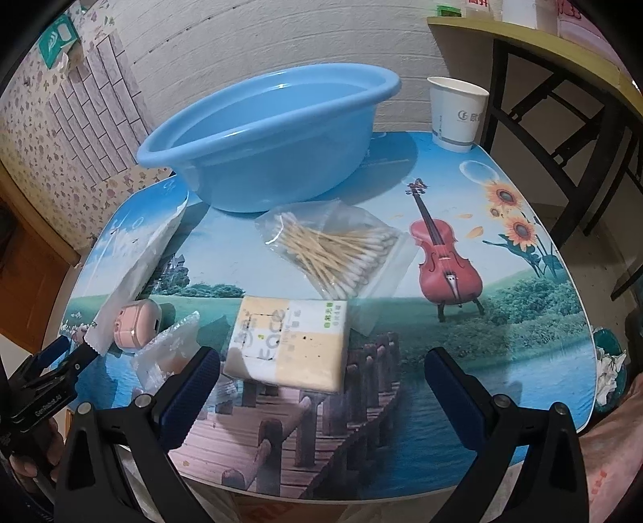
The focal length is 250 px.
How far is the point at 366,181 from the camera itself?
8.71 inches

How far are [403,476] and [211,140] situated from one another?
206mm

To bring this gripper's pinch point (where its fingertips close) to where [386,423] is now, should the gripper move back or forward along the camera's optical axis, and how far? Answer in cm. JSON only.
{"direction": "back", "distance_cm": 2.1}

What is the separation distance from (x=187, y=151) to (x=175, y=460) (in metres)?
0.193

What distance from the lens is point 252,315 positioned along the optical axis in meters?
0.131

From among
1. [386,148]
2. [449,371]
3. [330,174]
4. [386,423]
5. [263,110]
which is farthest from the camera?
[263,110]

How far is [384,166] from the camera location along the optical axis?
233 mm

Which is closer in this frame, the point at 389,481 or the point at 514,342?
the point at 389,481

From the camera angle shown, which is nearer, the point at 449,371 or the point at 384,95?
the point at 449,371

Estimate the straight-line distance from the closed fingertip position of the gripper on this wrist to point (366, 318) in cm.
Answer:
3.1

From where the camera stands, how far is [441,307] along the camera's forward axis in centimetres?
14.0

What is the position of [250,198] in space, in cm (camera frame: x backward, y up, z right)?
(-18.4, 6.2, -5.7)

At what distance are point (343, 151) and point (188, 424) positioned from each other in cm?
19.6

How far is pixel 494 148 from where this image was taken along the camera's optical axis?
0.632 meters

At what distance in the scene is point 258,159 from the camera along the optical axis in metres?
0.144

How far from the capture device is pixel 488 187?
0.197 metres

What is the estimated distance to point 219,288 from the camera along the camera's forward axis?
0.175 metres

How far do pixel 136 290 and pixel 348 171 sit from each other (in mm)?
216

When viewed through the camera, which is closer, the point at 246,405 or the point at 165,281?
the point at 246,405

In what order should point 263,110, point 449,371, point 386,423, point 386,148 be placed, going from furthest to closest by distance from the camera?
point 263,110, point 386,148, point 386,423, point 449,371

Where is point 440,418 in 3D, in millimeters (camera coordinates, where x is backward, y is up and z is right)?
(-104, -75, 63)

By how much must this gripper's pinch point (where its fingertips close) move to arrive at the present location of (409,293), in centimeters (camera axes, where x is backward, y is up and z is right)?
(-2.0, 2.5, 5.4)

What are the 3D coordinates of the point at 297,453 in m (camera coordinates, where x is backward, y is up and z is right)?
(-0.105, -0.094, -0.013)

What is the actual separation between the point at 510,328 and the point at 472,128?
22.7cm

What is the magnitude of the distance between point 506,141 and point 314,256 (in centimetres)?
91.5

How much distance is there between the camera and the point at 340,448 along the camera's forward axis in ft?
0.343

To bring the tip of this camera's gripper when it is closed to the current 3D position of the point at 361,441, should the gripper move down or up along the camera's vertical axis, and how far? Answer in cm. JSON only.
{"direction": "down", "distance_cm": 4.9}
